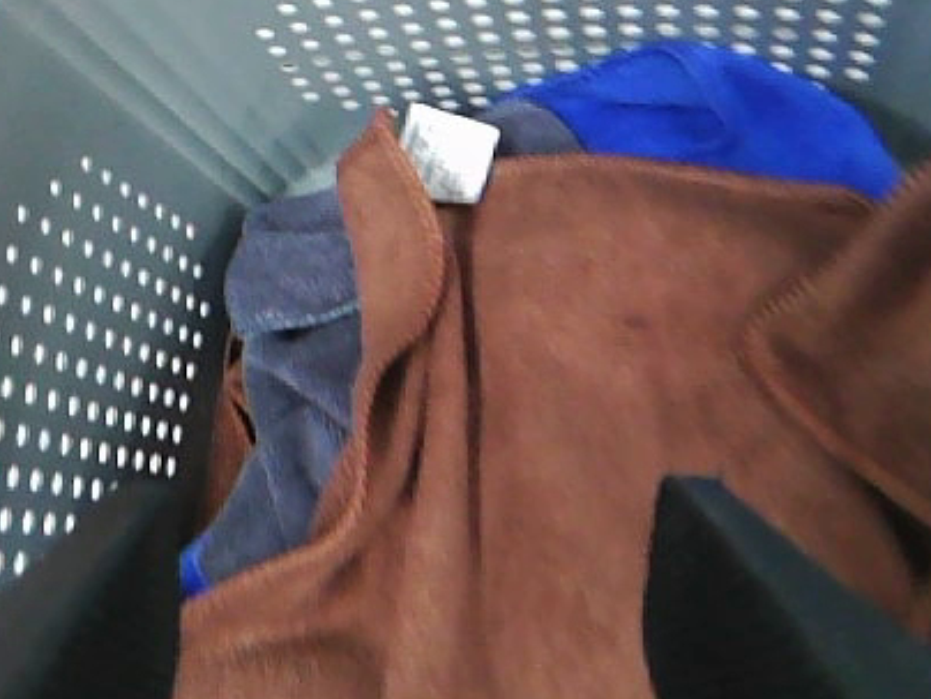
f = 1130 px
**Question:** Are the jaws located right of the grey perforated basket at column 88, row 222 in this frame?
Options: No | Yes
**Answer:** Yes

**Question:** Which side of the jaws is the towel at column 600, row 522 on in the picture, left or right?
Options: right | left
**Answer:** right

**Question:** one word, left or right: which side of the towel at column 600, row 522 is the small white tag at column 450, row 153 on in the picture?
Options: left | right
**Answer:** left

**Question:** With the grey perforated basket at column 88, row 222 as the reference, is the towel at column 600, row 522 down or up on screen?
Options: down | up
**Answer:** down

